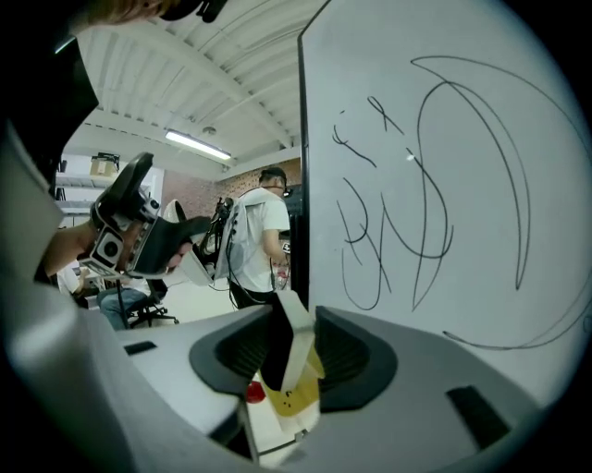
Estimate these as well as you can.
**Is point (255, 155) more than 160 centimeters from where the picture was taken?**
yes

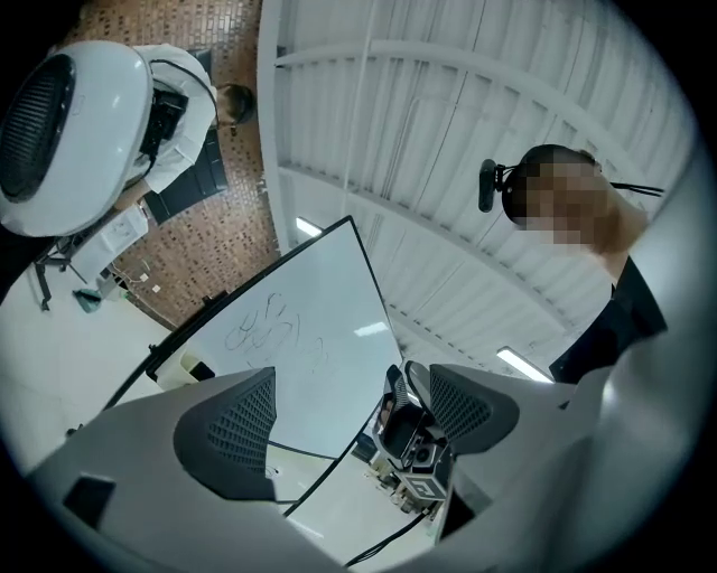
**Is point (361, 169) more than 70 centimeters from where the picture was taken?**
yes

